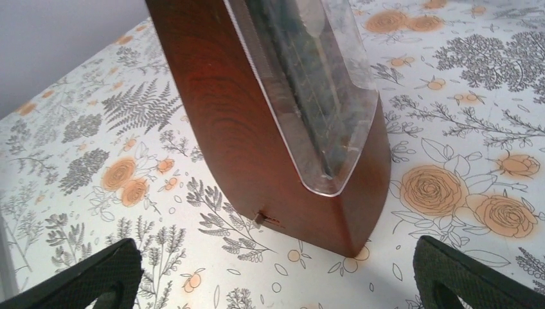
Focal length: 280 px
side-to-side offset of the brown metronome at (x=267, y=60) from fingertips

0.2 inches to the left.

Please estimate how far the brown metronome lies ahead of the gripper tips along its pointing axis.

Roughly 1.4 inches.

